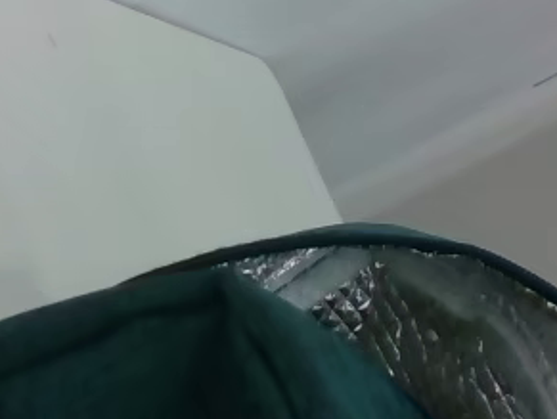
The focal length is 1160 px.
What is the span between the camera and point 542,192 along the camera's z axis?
1.531 m

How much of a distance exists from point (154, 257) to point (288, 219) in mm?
211

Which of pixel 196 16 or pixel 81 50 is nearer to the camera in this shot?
pixel 81 50

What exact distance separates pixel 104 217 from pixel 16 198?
0.225 feet

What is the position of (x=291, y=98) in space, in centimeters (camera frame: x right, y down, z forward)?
(1.1, -9.2, 98.0)

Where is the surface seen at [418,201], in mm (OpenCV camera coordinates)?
(185, -10, 1580)

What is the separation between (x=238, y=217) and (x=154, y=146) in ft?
0.286

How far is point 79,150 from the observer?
54.1cm

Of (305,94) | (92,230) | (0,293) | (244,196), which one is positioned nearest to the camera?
(0,293)

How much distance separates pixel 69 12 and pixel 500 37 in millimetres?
553

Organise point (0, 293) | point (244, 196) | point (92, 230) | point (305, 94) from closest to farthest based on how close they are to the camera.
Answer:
point (0, 293) < point (92, 230) < point (244, 196) < point (305, 94)

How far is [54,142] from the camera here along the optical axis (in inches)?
20.60

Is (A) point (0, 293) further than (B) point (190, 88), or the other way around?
(B) point (190, 88)

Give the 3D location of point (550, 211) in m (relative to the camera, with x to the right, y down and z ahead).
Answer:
(0.342, 0.004, 1.529)

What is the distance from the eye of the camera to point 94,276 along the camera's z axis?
50.2cm

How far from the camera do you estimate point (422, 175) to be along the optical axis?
151.3 cm

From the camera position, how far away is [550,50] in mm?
1179

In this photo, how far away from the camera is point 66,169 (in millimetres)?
521

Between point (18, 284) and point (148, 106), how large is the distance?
0.213m

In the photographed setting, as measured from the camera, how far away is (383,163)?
1378mm

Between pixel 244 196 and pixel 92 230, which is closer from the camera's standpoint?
pixel 92 230

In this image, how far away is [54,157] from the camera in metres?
0.517

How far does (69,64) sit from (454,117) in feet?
2.538
